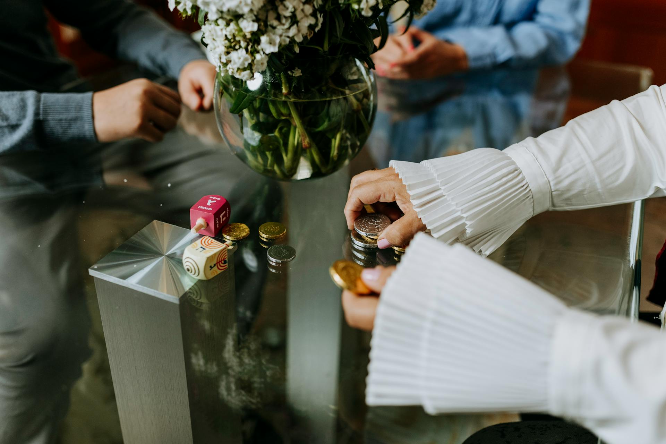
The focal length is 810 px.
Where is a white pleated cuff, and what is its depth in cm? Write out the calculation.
Position in the image: (460, 334)
Edges: (376, 318), (550, 352)
Size in the image = sqrt((550 - 376)^2 + (352 - 318)^2) = 177 px
Physical size: about 13.1 cm
Depth = focal length * physical size / size in the image = 810 * 13.1 / 177 = 59.9 cm
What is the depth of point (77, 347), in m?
0.687
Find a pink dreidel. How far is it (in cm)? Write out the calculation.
Position in the image: (210, 215)
Edges: (192, 231), (225, 199)
Size in the image = sqrt((225 - 192)^2 + (231 - 199)^2) = 46 px
Physical size: about 4.6 cm
Depth = focal length * physical size / size in the image = 810 * 4.6 / 46 = 81.0 cm
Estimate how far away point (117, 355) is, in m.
0.685
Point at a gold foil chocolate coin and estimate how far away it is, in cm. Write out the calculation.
Position in the image: (348, 276)
Edges: (333, 263), (369, 293)
Size in the image = sqrt((369 - 333)^2 + (293 - 263)^2) = 47 px
Physical size: about 4.1 cm
Depth = focal length * physical size / size in the image = 810 * 4.1 / 47 = 70.7 cm
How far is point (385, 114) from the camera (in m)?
1.049
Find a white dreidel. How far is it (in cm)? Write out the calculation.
Position in the image: (206, 257)
Edges: (184, 267), (232, 244)
Size in the image = sqrt((232 - 184)^2 + (267 - 244)^2) = 53 px
Physical size: about 4.9 cm
Depth = focal length * physical size / size in the image = 810 * 4.9 / 53 = 74.9 cm
